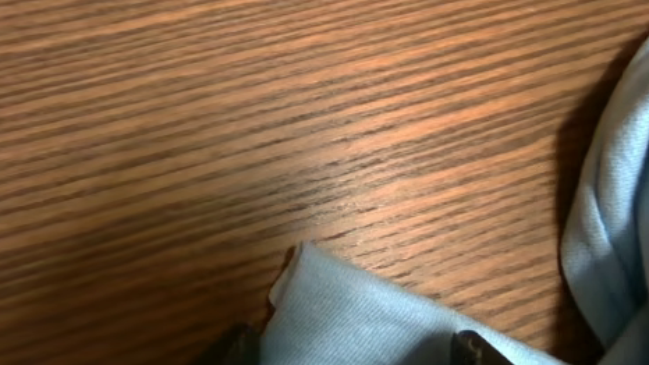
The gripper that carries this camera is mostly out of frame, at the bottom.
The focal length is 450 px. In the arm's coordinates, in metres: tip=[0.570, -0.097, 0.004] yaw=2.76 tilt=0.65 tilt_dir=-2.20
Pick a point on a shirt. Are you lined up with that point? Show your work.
Shirt: at (369, 340)
Where the gripper would land, going straight down: (349, 345)
Offset right in the picture ~ 0.005 m
Offset up in the picture ~ 0.002 m
Picture right, in the arm's axes = (cos(yaw), sin(yaw)) = (cos(2.76), sin(2.76)) = (-0.928, 0.372)
Picture up, in the arm's axes = (-sin(yaw), cos(yaw)) = (-0.372, -0.928)
Move = offset right * picture right + offset up * picture up = 0.005 * (-0.928, 0.372) + 0.002 * (-0.372, -0.928) = (-0.005, 0.000) m
Goal = tip + move = (0.570, -0.097) + (-0.005, 0.000) = (0.565, -0.097) m
Length of the move = sqrt((-0.005)**2 + 0.000**2) = 0.005 m
Lined up (within 0.02 m)? 0.005 < 0.02, so yes
